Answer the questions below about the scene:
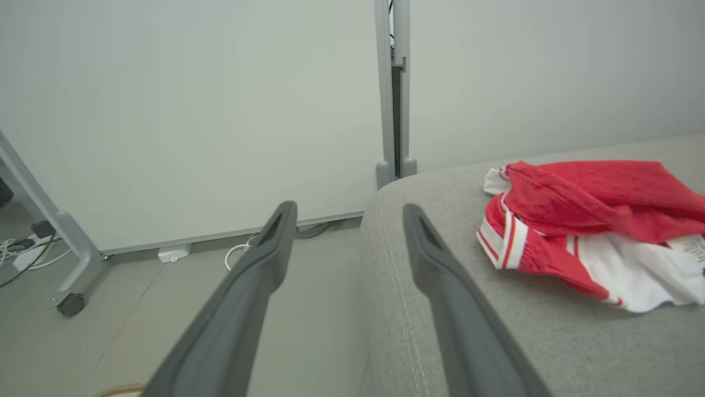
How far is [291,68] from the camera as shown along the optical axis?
0.616m

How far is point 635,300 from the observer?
0.200m

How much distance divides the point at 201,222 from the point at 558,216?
870 millimetres

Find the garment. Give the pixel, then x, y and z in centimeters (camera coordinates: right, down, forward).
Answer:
(589, 226), at (21.3, 2.6, 23.1)

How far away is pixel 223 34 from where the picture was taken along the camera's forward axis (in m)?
0.567

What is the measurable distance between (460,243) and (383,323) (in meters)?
0.121

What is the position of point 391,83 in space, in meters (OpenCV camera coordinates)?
(0.100, -0.277, 0.656)

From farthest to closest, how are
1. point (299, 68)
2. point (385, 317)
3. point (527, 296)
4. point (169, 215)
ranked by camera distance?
point (169, 215) → point (299, 68) → point (385, 317) → point (527, 296)

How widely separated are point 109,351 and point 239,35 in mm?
808

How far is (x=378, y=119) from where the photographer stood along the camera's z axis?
70.3cm

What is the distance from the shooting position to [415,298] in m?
0.268

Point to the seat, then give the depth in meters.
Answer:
[573, 338], 0.193 meters

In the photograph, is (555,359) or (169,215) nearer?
(555,359)

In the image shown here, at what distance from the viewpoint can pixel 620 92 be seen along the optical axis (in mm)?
698

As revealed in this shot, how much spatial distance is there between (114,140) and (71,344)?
53.8 centimetres

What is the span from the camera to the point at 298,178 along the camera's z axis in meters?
0.771

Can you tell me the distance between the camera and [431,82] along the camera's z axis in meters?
0.659

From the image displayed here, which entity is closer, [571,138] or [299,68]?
[299,68]

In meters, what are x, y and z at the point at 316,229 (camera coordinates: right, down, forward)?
(-0.116, 0.113, 0.923)
